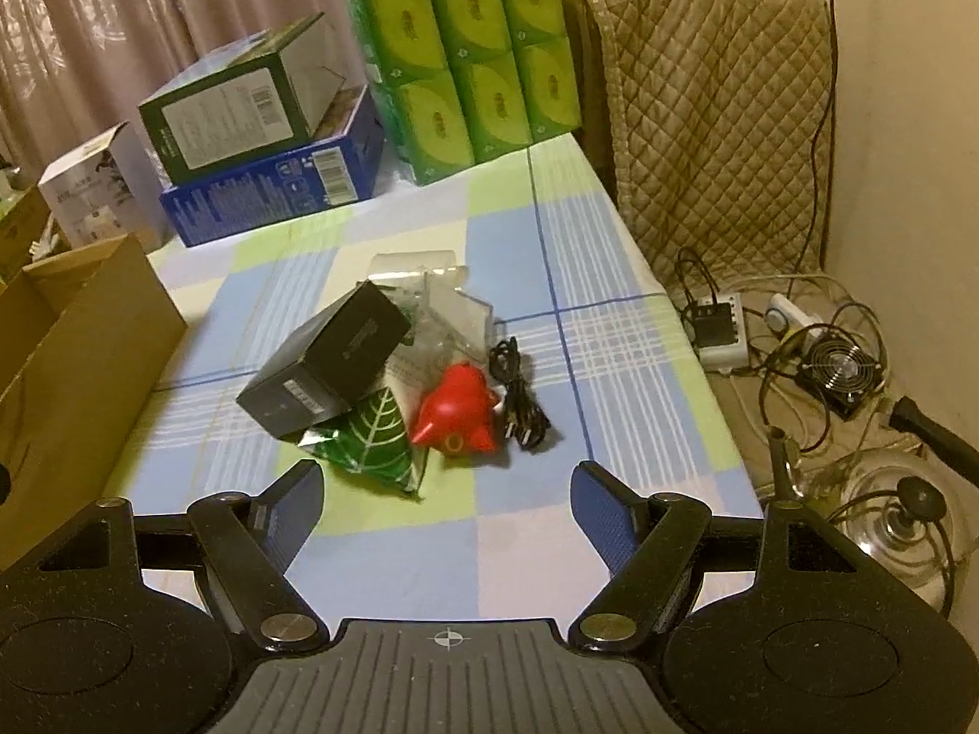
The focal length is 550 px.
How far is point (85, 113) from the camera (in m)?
1.436
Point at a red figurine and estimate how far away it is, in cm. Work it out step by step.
Location: (455, 420)
Edges: (425, 397), (491, 419)
Size in pixels = √((491 - 425)² + (419 - 397)²) = 70 px
Actual size ≈ 4.5 cm
Depth = focal length · actual size / size in pixels = 550 · 4.5 / 70 = 35.4 cm
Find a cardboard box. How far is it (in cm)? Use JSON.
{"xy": [46, 387], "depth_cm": 35.0}
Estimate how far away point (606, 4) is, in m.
0.592
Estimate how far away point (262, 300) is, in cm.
55.0
